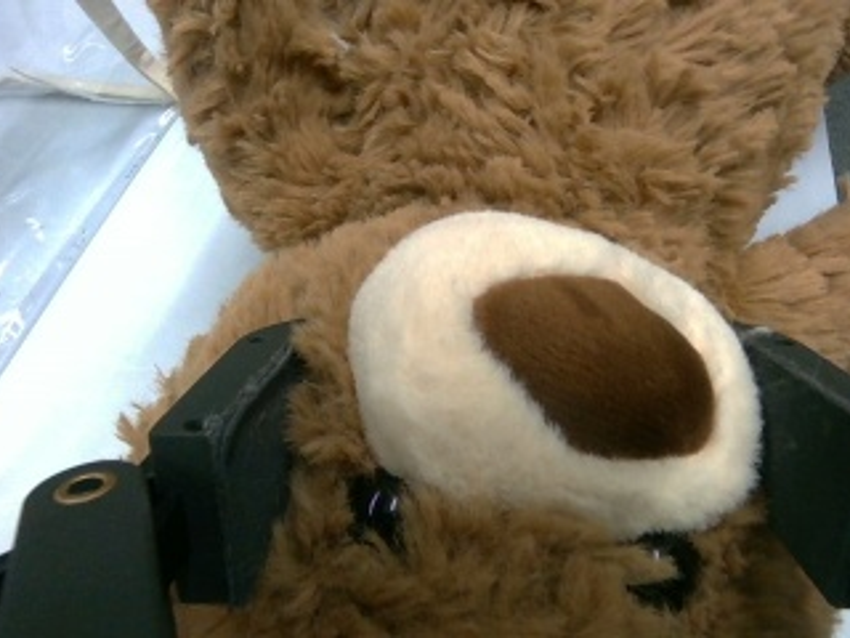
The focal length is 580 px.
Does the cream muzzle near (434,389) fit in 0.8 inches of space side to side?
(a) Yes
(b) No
b
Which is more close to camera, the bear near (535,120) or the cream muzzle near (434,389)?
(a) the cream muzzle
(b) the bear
a
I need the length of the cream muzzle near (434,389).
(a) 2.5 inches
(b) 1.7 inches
a
